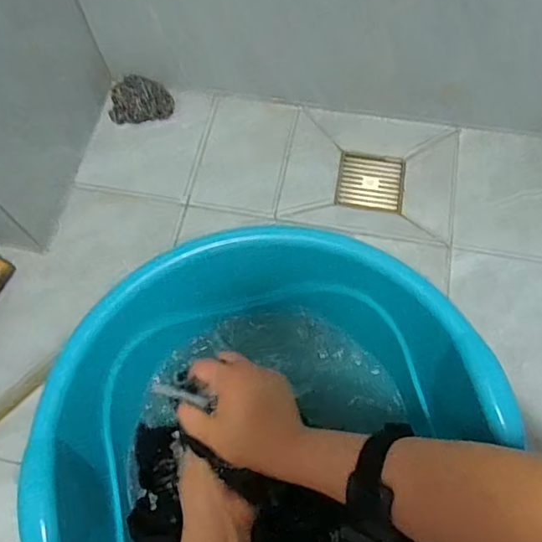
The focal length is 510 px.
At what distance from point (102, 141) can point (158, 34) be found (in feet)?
0.632

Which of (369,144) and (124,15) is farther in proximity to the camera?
(369,144)

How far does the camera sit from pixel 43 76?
710 mm

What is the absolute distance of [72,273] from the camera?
2.513ft

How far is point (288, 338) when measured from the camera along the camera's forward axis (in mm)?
676

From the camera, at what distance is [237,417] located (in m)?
0.433

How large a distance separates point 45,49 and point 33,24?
0.040 metres

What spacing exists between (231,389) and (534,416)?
1.443ft

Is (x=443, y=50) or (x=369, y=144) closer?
(x=443, y=50)

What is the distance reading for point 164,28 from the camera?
0.778 meters

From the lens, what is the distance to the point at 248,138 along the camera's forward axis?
831 mm

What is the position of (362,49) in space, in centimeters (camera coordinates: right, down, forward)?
(13.3, -32.3, 74.6)

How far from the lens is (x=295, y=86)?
845 mm

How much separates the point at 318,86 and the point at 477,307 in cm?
42.7

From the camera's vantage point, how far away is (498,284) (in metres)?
0.723

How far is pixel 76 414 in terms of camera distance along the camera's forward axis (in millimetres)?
522

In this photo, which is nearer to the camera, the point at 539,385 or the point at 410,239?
the point at 539,385

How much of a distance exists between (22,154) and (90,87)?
0.684ft

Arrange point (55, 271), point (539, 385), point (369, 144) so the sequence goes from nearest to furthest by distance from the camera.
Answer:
point (539, 385) → point (55, 271) → point (369, 144)

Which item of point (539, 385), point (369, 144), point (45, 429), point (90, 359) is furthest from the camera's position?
point (369, 144)

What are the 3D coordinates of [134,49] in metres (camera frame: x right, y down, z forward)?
(-0.222, -0.359, 0.831)

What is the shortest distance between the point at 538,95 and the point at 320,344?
495 millimetres

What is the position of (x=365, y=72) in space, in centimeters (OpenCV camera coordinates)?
(14.5, -30.4, 78.1)
